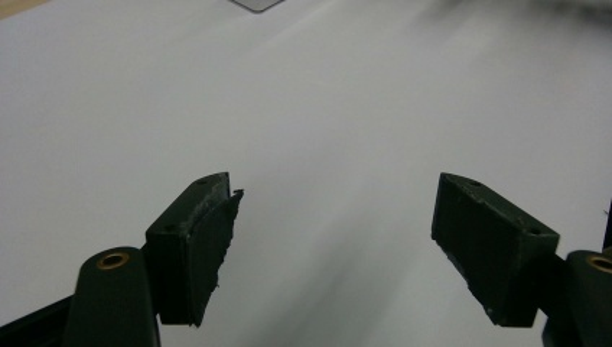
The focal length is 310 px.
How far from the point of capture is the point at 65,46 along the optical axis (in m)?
0.275

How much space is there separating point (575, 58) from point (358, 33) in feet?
0.687

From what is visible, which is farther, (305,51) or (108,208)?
(305,51)

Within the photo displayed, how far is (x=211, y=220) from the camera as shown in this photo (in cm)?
8.2

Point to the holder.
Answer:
(257, 3)

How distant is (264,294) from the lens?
0.166 meters

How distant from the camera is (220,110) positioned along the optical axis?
23.9 cm

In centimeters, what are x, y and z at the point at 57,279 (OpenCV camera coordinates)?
(-13.2, 5.6, 16.4)

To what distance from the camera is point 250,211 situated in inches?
7.59

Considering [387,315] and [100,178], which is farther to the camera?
[100,178]

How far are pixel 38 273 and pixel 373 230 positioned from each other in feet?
0.609

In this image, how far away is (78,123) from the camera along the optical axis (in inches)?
8.88

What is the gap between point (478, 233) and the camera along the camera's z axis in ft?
0.263

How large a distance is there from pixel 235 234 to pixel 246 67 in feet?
0.501

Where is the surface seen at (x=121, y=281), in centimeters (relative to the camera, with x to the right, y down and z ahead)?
(-3.6, 2.1, 6.0)

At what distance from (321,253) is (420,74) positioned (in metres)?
0.187

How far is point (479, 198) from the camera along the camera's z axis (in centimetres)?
8.1

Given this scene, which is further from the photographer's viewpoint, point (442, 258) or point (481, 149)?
point (481, 149)
